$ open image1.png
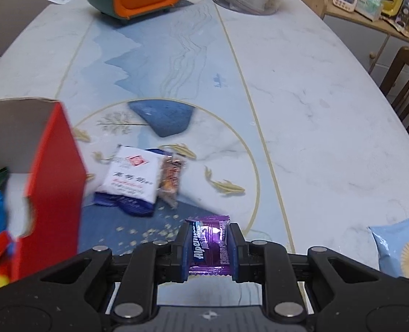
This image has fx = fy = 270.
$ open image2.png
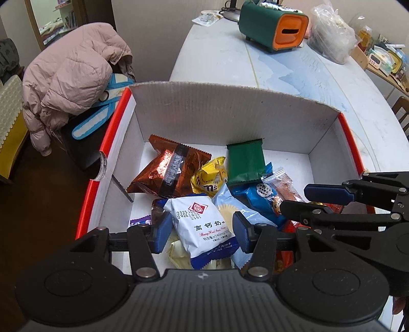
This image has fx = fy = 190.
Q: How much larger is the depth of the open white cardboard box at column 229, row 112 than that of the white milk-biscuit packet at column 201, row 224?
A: 6.3 cm
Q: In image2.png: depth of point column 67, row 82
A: 52.6 cm
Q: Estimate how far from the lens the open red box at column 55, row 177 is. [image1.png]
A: 19.4 cm
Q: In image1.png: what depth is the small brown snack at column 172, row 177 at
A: 28.3 cm
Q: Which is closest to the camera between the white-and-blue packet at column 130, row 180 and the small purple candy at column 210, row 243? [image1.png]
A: the small purple candy
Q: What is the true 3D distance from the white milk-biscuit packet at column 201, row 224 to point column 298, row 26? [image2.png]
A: 62.3 cm
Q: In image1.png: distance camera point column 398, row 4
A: 72.9 cm
